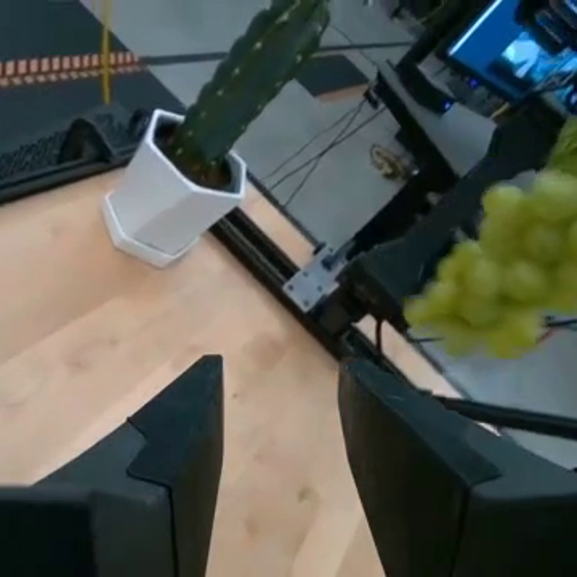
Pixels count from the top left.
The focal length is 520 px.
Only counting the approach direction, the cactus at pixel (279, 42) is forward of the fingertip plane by 0.42 m.
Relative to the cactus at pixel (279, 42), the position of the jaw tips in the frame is lower.
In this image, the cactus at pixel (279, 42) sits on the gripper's right.
